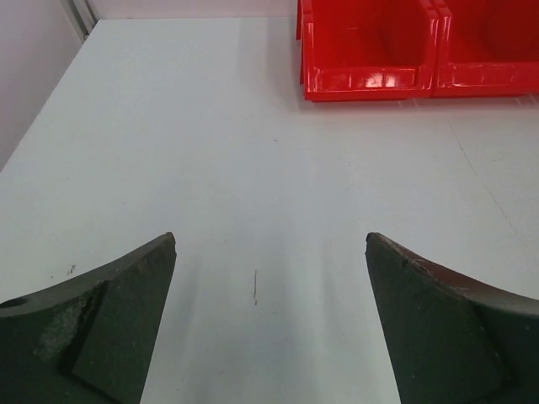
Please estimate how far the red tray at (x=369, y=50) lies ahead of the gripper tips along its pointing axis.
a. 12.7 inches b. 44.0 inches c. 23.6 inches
a. 12.7 inches
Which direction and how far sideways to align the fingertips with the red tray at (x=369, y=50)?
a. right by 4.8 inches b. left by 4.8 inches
a. right by 4.8 inches
